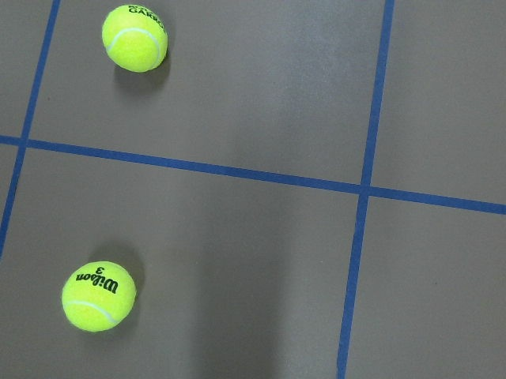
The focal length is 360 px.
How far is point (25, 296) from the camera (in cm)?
42.0
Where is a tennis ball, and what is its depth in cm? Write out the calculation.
Position in the image: (99, 291)
Opposite edges: (74, 272), (121, 320)
Apparent size = √((121 - 74)² + (320 - 272)²) = 67 px
Physical size ≈ 6.6 cm
Distance = focal length × physical size / apparent size = 360 × 6.6 / 67 = 35.5 cm
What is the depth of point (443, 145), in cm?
38.5
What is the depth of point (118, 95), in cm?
43.2
